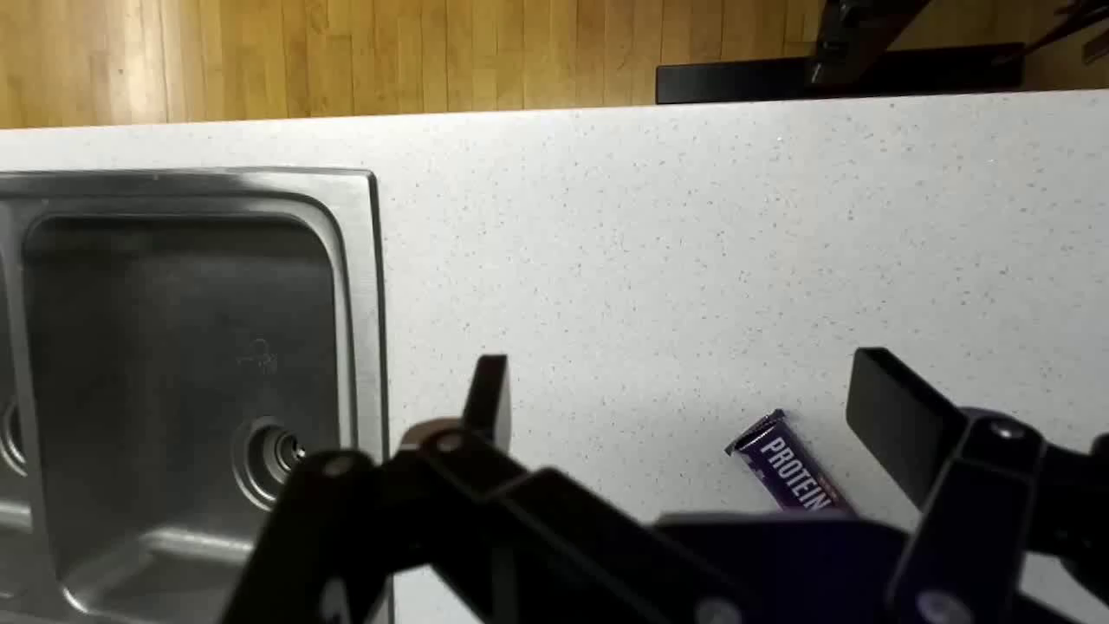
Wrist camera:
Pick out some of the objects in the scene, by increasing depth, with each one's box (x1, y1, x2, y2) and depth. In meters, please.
purple protein bar: [725, 409, 853, 513]; 0.444 m
stainless steel sink: [0, 170, 385, 622]; 0.734 m
black metal stand: [656, 43, 1024, 104]; 1.140 m

